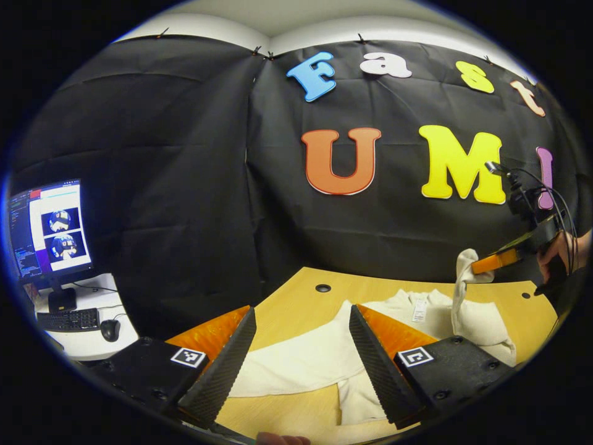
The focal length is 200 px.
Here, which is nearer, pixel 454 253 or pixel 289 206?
pixel 454 253

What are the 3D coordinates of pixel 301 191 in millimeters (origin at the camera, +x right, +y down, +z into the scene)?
(17, -138, 760)

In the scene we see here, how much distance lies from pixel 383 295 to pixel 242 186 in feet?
2.317

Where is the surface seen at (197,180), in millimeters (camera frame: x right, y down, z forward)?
(-386, -185, 691)

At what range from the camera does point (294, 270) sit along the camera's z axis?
859 mm

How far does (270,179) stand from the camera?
0.787 metres

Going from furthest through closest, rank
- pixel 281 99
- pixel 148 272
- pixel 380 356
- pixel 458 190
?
pixel 281 99
pixel 148 272
pixel 458 190
pixel 380 356

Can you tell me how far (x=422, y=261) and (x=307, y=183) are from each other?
0.545 m

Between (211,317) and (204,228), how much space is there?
46.6 cm

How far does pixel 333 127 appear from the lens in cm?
68.0

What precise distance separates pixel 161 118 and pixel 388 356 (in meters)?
0.918

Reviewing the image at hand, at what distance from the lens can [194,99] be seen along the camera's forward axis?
596 mm

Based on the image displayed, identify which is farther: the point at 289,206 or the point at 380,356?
the point at 289,206

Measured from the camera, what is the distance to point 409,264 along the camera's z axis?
1.976 ft

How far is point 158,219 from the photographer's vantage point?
61.6 cm

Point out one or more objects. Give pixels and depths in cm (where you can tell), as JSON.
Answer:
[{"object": "monitor", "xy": [52, 228]}, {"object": "wooden table", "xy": [290, 296], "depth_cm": 53.7}, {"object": "cream long-sleeved garment", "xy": [407, 306], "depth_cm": 40.6}]

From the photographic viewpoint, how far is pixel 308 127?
2.371ft

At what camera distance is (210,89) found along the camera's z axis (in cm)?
62.1
